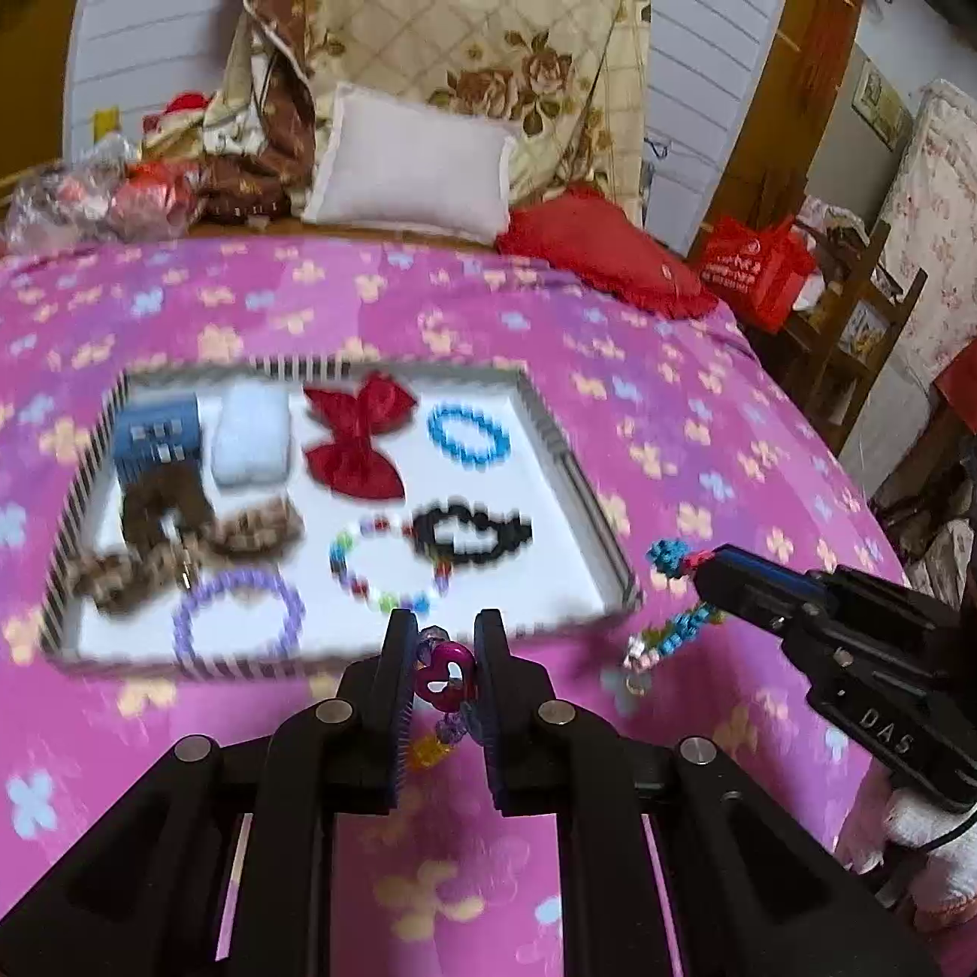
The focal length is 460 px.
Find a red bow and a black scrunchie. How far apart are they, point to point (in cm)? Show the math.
Red bow: pixel (349, 466), depth ≈ 29.2 cm
Black scrunchie: pixel (512, 530), depth ≈ 29.1 cm
Difference across the image ≈ 11.2 cm
Depth difference = 29.2 − 29.1 = 0.1 cm
Total distance = √(difference across the image² + depth difference²) = √(11.2² + 0.1²) = 11.2 cm
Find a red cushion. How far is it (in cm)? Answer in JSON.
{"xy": [579, 232], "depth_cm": 70.9}
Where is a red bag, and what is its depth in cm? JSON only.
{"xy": [758, 273], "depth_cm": 90.6}
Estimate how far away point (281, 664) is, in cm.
19.0
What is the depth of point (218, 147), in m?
0.59
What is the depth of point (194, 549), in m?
0.23
